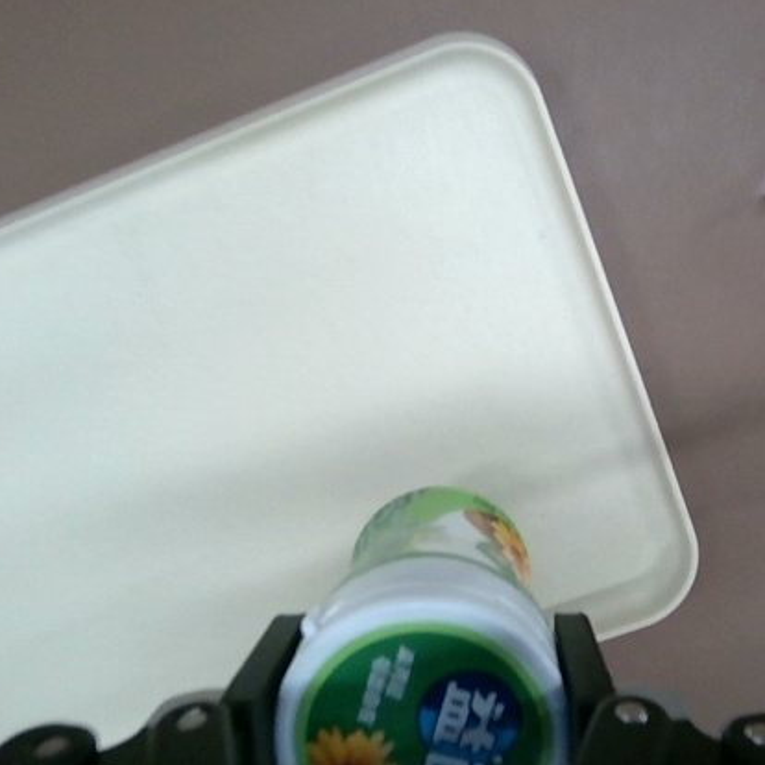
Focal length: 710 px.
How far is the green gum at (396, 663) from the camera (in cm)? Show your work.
Physical span ≈ 4.6 cm
Opposite edges: (291, 663), (557, 663)
Apparent span = 557 − 291 = 266 px
Distance = focal length × physical span ÷ apparent span = 710 × 4.6 ÷ 266 = 12.3 cm
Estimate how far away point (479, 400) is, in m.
0.321
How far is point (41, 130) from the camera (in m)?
0.314
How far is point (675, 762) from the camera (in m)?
0.098
